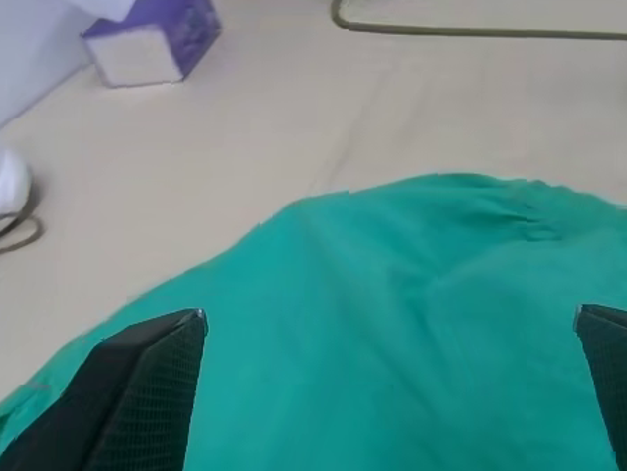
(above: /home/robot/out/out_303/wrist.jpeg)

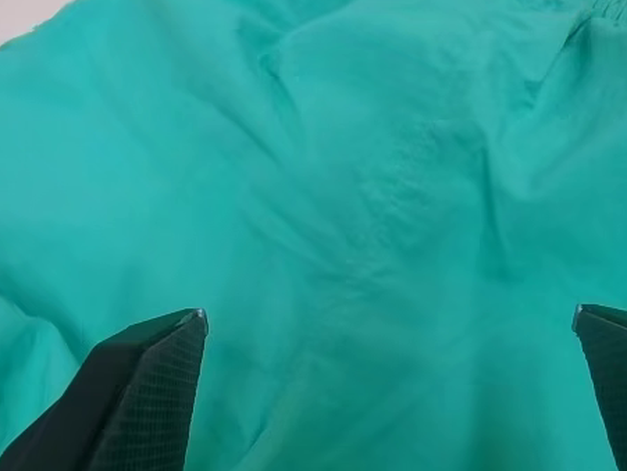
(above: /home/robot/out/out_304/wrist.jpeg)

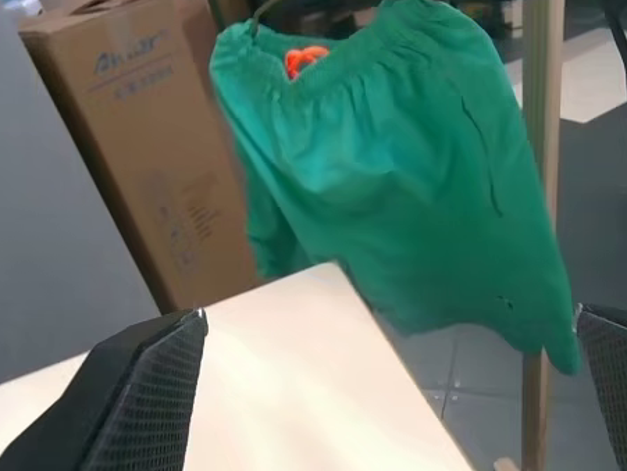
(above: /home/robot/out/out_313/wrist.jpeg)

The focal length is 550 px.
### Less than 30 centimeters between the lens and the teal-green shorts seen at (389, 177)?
nope

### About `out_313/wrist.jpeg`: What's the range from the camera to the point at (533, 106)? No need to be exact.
49 centimeters

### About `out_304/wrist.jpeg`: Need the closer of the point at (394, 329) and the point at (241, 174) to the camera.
the point at (394, 329)

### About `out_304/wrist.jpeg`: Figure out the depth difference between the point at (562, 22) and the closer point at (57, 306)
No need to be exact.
3 centimeters

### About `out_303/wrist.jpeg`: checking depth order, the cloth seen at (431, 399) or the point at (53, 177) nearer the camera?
the cloth seen at (431, 399)

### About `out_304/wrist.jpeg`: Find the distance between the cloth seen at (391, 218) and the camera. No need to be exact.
17 centimeters

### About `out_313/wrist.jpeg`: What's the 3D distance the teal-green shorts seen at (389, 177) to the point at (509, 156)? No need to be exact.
9 centimeters

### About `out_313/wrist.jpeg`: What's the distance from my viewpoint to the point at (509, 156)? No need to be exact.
40 centimeters

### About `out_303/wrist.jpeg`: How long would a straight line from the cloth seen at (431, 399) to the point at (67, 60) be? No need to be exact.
62 centimeters

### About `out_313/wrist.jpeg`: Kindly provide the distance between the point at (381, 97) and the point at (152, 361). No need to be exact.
39 centimeters

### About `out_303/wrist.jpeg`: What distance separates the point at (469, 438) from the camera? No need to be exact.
21 centimeters

